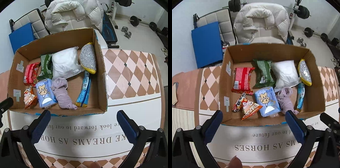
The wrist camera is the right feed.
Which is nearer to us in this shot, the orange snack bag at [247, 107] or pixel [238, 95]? The orange snack bag at [247, 107] is nearer the lens.
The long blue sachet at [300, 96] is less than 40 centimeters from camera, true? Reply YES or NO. YES
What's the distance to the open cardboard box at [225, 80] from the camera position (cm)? I'd say 24.9 centimeters.
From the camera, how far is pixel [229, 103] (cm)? Approximately 26.6 centimeters.
